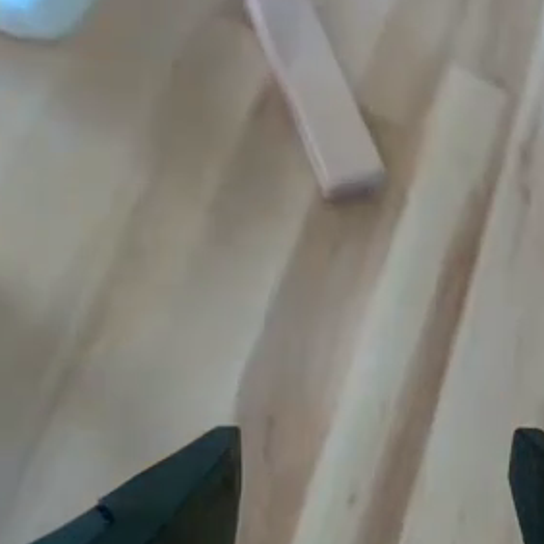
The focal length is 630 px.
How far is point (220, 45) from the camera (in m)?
0.316
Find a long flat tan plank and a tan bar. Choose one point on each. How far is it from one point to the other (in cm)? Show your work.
Long flat tan plank: pixel (404, 346), depth ~ 29.2 cm
Tan bar: pixel (317, 114), depth ~ 30.0 cm
Offset in the image plane ~ 11.9 cm
Depth offset = 30.0 - 29.2 = 0.8 cm
Distance = sqrt(offset in the image plane**2 + depth offset**2) = sqrt(11.9**2 + 0.8**2) = 11.9 cm
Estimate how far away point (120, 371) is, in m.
0.264
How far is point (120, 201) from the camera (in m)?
0.284
